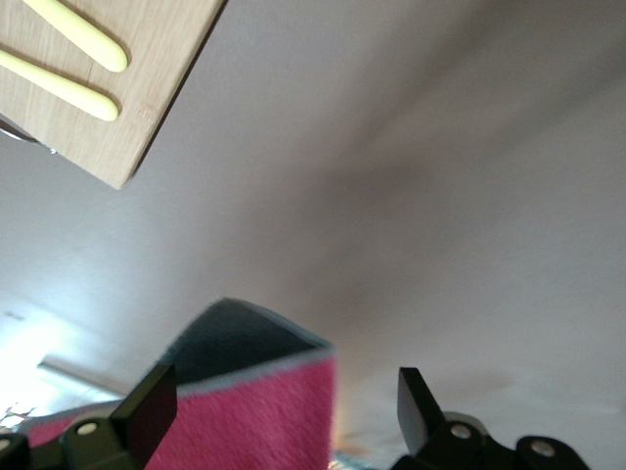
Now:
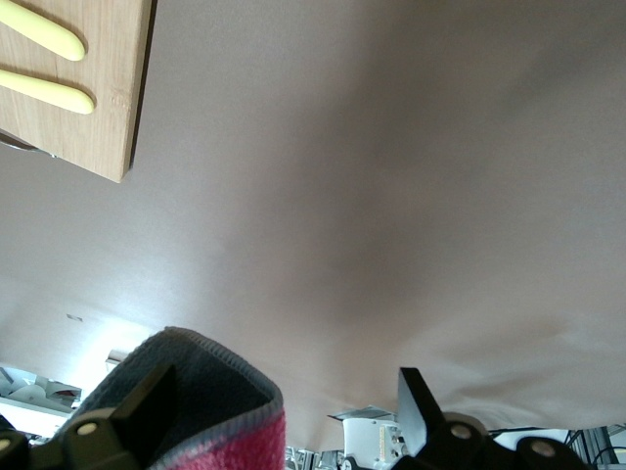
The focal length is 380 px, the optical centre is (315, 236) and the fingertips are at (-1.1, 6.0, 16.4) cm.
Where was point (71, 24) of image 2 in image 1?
[121, 39]
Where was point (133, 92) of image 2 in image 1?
[162, 110]
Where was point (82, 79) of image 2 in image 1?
[113, 89]
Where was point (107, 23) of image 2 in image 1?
[158, 45]
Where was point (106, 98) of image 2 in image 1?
[132, 110]
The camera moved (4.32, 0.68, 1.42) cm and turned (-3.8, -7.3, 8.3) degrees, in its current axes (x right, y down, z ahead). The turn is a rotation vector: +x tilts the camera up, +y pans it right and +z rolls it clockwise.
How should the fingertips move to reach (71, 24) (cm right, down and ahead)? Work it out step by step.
Same point in image 1: (121, 39)
Lens distortion: small
With the camera's turn undone = (121, 39) rotated by (3.8, 7.3, -8.3) degrees = (146, 45)
Disparity in x = 146 - 71 = 75 px
Pixels from centre = 146 - 315 = -169 px
Depth = (focal length * move right - pixels from centre * move ahead) / disparity = (380 * 4.32 - (-169) * 1.42) / 75 = (1641.6 - (-239.98)) / 75 = 1881.58 / 75 = 25.1 cm
Right of the camera ~ -16.3 cm
Down from the camera ~ -14.2 cm
From the fingertips = (right, down, depth) - fingertips = (-16.3, -14.2, 25.1) - (-1.1, 6.0, 16.4) = (-15.2, -20.2, 8.7) cm
Between the fingers? no
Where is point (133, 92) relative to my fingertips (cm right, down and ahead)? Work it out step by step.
Same point in image 1: (162, 110)
Lens distortion: small
With the camera's turn undone = (162, 110) rotated by (3.8, 7.3, -8.3) degrees = (195, 107)
Disparity in x = 195 - 133 = 62 px
Pixels from centre = 195 - 315 = -120 px
Depth = (focal length * move right - pixels from centre * move ahead) / disparity = (380 * 4.32 - (-120) * 1.42) / 62 = (1641.6 - (-170.4)) / 62 = 1812 / 62 = 29.2 cm
Right of the camera ~ -14.1 cm
Down from the camera ~ -11.2 cm
From the fingertips = (right, down, depth) - fingertips = (-14.1, -11.2, 29.2) - (-1.1, 6.0, 16.4) = (-13.0, -17.2, 12.8) cm
Between the fingers? no
